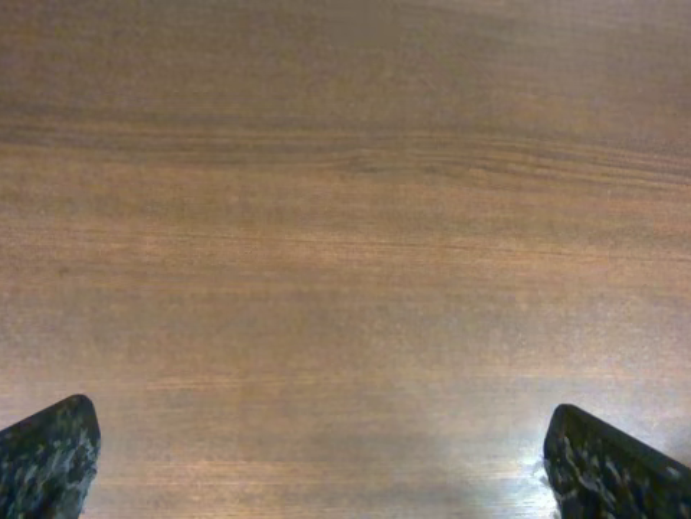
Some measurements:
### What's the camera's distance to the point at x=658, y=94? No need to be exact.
47cm

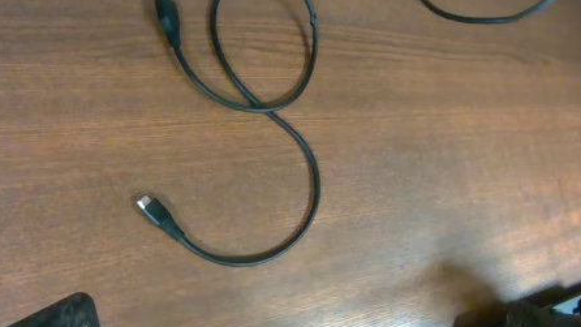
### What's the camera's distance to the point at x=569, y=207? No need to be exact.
57cm

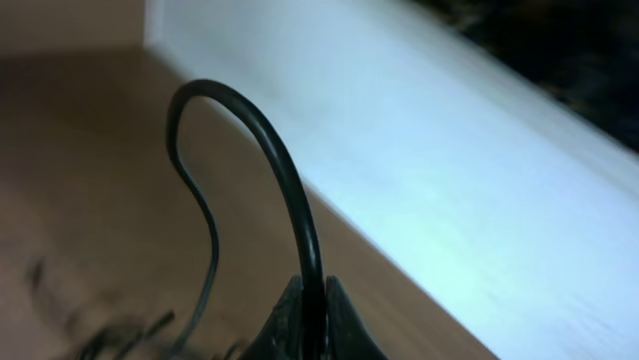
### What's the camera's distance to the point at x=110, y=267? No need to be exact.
45cm

